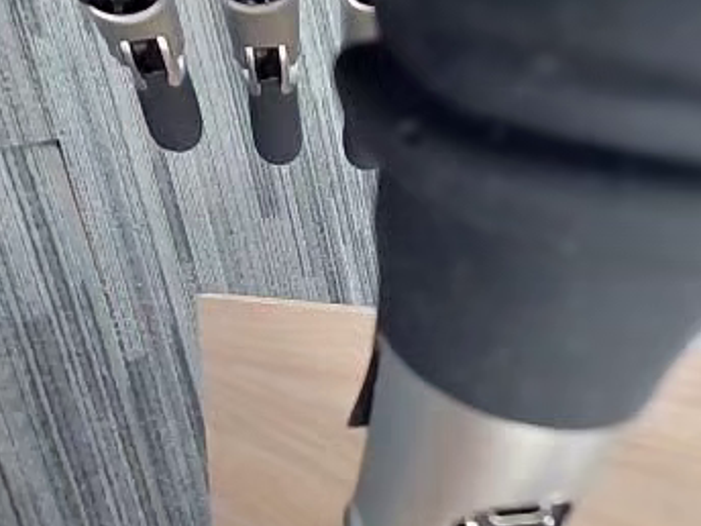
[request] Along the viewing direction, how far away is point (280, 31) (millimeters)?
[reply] That's 152 mm.
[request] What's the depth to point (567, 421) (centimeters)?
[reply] Estimated at 6.1 cm.
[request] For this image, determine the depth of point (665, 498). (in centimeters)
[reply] I'd estimate 28.8 cm.
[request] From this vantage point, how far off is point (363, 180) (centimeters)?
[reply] Maybe 84.0 cm.
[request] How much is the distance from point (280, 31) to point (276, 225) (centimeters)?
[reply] I get 59.7 cm.
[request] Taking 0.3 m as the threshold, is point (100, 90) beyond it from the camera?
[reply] yes
